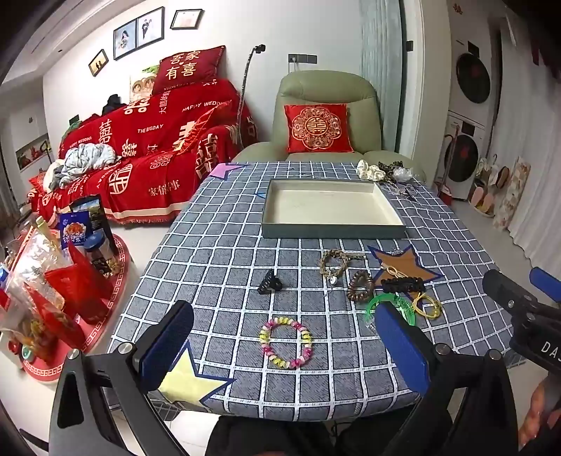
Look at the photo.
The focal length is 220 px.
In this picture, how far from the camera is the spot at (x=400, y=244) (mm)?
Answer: Its depth is about 393 mm.
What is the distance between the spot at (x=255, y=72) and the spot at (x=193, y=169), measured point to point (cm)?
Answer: Around 115.1 cm.
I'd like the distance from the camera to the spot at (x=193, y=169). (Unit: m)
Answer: About 1.145 m from the camera.
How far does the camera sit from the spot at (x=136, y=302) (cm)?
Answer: Roughly 28.4 cm.
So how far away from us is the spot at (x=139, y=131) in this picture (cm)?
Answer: The camera is 146.9 cm from the spot at (x=139, y=131).
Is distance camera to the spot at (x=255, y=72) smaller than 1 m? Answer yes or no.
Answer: No
